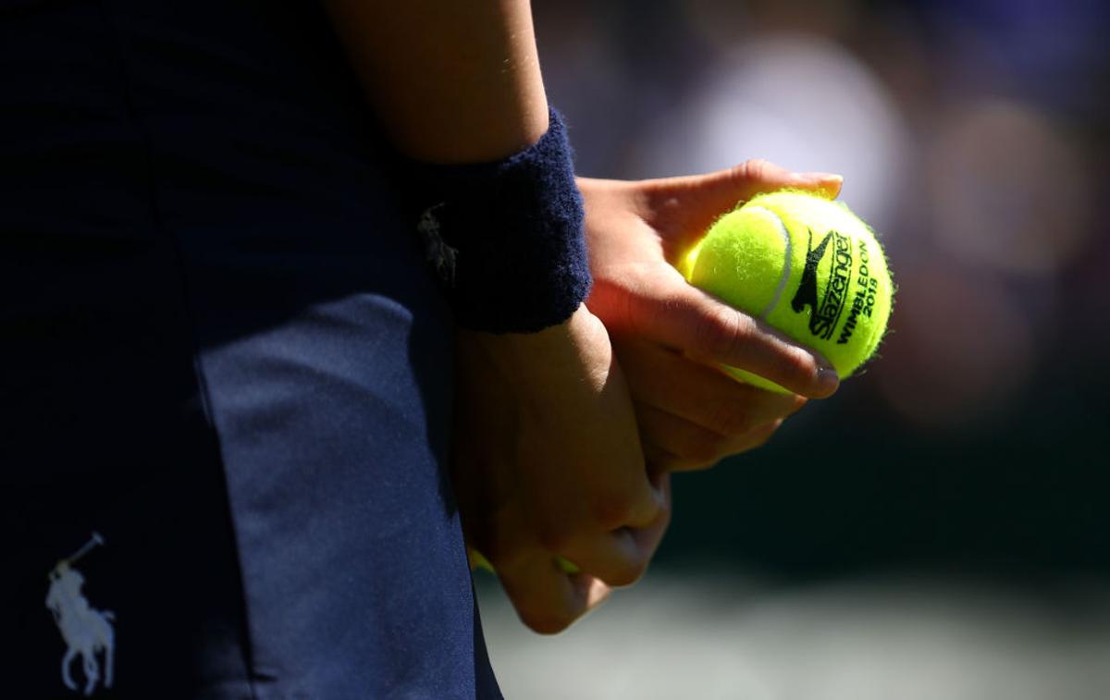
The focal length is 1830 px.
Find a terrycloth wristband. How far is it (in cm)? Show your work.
Position in the image: (507, 237)
Endpoints: (503, 161), (514, 332)
Size in the image = √((514 - 503)² + (332 - 161)²) = 171 px
Physical size ≈ 5.2 cm
Depth = focal length · physical size / size in the image = 1830 · 5.2 / 171 = 55.6 cm
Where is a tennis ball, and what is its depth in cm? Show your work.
Position in the image: (798, 274)
Endpoints: (711, 227), (884, 323)
Size in the image = √((884 - 711)² + (323 - 227)²) = 198 px
Physical size ≈ 7.1 cm
Depth = focal length · physical size / size in the image = 1830 · 7.1 / 198 = 65.6 cm
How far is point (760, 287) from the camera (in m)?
0.640
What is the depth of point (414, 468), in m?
0.530
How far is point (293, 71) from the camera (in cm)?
52.9
